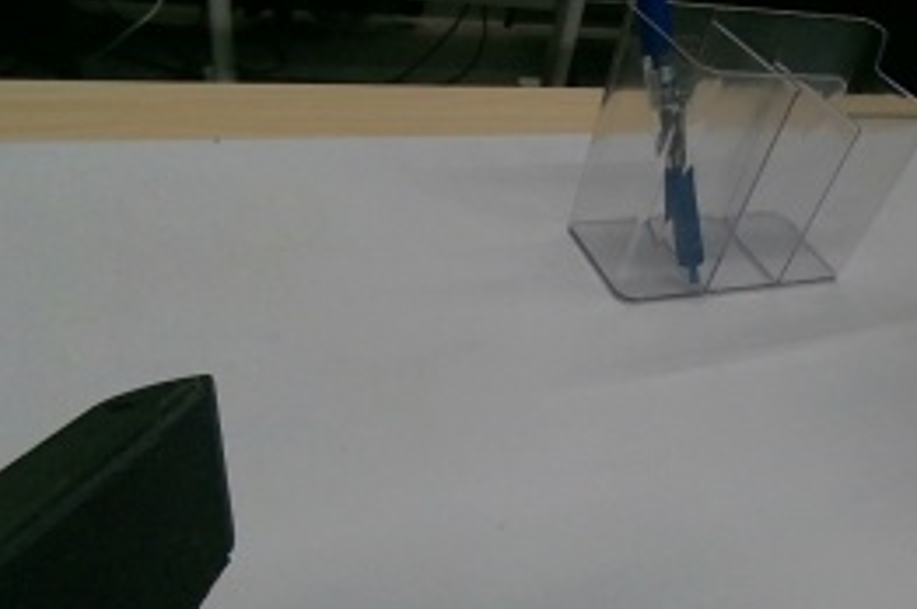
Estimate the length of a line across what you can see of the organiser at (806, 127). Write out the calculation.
True span ≈ 13.6 cm
Opposite edges: (588, 145), (902, 170)
Span in the image = √((902 − 588)² + (170 − 145)²) = 315 px
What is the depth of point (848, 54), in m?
0.33
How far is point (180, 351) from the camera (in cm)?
25.1
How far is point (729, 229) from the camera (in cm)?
31.5
